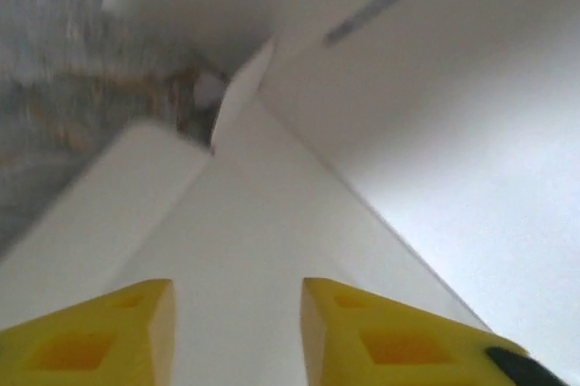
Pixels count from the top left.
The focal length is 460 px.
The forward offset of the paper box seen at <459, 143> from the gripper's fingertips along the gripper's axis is 10 centimetres.
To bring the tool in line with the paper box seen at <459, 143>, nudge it right.
